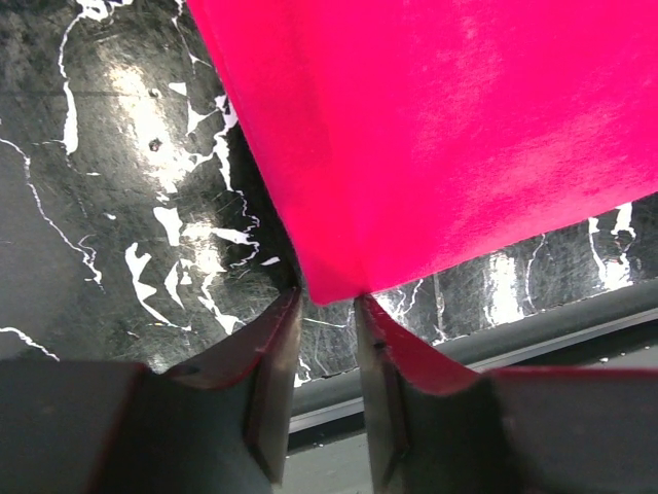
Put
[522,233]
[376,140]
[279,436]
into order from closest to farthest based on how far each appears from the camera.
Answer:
[279,436] < [376,140] < [522,233]

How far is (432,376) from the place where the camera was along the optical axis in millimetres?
74

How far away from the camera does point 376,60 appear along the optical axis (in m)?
0.109

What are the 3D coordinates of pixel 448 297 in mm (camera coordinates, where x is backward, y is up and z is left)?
(-164, -19, -48)

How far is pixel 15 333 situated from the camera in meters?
0.140

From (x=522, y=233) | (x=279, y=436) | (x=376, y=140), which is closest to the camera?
(x=279, y=436)

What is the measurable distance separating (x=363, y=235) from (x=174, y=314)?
0.075m

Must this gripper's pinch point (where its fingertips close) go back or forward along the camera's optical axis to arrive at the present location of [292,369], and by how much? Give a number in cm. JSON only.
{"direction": "back", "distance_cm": 2.1}

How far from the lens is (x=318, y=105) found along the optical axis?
0.374ft

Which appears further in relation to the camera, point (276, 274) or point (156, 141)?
point (276, 274)

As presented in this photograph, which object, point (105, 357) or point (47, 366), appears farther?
point (105, 357)

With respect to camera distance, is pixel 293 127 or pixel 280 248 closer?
pixel 293 127

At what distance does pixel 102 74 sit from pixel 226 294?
0.078 metres

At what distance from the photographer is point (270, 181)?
125 mm

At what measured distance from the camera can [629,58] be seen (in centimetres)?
11.6

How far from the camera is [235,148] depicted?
4.79 inches

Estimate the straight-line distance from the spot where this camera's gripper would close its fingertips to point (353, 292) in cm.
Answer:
1.1

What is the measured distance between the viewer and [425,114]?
0.119m

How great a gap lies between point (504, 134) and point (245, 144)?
0.263ft

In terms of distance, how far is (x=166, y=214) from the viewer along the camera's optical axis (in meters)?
0.128

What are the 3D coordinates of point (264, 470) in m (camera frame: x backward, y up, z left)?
(-0.078, -0.043, 0.013)

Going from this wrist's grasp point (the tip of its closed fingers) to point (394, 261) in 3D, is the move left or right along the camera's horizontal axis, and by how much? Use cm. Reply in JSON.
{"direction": "right", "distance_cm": 2.5}

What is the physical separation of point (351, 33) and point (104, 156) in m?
0.078

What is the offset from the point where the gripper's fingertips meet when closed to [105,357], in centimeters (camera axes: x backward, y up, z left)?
(-0.2, -2.1, 8.4)

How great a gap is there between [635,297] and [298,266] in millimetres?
179

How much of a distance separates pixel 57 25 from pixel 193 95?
3.5 cm

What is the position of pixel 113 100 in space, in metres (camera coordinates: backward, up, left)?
(-0.110, 0.042, 0.060)
